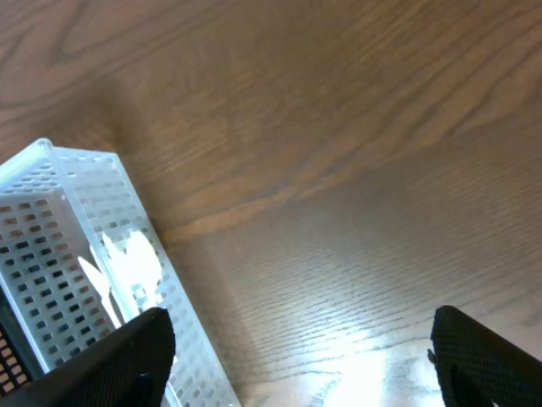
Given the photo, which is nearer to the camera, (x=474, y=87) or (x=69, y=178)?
(x=474, y=87)

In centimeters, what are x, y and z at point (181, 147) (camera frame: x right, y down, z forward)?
(-9.1, -5.7, 37.9)

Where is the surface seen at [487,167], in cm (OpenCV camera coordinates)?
(18.2, -3.0, 29.4)

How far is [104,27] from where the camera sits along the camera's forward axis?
0.388 m

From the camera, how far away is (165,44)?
1.213 feet

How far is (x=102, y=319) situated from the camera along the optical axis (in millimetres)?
426

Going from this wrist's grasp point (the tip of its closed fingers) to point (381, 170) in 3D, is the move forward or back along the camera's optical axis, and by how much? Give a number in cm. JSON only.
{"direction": "forward", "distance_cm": 22.7}

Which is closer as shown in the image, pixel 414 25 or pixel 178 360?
pixel 414 25

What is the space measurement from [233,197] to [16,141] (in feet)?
0.909

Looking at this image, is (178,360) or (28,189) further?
(28,189)

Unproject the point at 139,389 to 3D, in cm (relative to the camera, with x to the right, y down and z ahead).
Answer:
(-2.9, 4.1, 8.3)

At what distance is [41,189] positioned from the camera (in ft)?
1.349

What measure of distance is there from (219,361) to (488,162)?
1.087ft

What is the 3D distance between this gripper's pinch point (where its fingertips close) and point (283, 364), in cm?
31.2

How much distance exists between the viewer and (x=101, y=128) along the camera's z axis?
15.97 inches

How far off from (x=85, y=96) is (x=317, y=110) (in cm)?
25.6

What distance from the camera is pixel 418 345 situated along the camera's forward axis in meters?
0.332

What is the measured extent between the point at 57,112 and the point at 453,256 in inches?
17.24

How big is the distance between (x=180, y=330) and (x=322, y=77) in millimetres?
277

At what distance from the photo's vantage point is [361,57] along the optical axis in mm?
314

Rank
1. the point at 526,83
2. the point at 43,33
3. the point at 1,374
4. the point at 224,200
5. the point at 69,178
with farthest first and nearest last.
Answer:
the point at 1,374
the point at 43,33
the point at 224,200
the point at 69,178
the point at 526,83

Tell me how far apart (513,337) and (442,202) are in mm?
134

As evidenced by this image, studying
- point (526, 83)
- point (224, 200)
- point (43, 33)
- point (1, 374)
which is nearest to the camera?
point (526, 83)

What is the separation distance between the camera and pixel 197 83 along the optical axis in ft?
1.196

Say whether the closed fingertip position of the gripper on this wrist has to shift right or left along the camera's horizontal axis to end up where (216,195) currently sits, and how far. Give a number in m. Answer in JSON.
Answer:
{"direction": "left", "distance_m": 0.061}

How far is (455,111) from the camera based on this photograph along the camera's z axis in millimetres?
296

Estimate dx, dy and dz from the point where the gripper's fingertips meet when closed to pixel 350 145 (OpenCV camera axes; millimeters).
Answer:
(66, -87, 232)
